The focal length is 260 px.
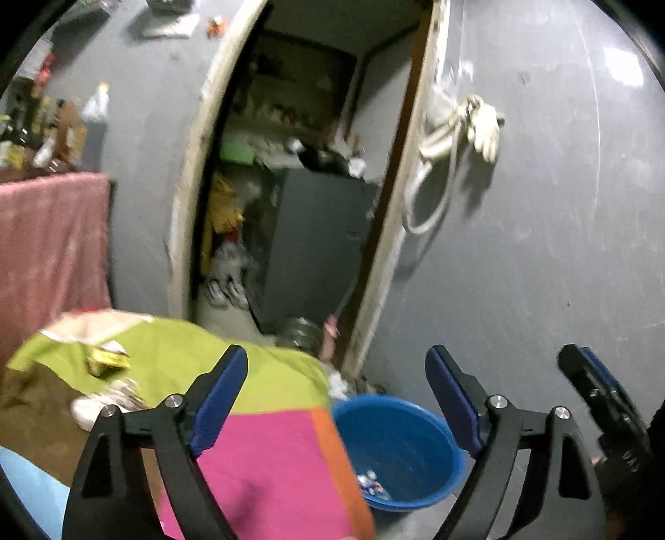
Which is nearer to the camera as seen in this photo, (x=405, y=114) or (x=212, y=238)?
(x=405, y=114)

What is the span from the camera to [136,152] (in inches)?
18.89

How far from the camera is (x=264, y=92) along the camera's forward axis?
151.8 centimetres

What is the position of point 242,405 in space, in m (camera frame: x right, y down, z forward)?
(-0.111, 0.152, 0.270)

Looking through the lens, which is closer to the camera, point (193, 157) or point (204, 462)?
point (204, 462)

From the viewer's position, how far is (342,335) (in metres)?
1.150

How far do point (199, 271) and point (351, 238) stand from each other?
0.969 metres

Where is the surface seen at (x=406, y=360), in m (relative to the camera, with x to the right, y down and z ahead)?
(0.287, 0.318, 0.951)

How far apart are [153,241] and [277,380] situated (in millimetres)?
585

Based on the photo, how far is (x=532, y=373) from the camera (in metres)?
0.477

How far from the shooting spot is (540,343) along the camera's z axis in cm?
47.2

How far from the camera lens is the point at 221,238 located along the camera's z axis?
1.558 meters

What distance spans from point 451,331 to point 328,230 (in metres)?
0.722

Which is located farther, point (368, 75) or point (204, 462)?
point (368, 75)

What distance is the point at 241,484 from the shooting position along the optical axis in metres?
0.172

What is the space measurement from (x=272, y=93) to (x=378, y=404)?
209.7cm

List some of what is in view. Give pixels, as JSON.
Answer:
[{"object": "yellow wrapper", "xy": [106, 357]}]

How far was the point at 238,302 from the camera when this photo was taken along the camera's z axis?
1.490 m
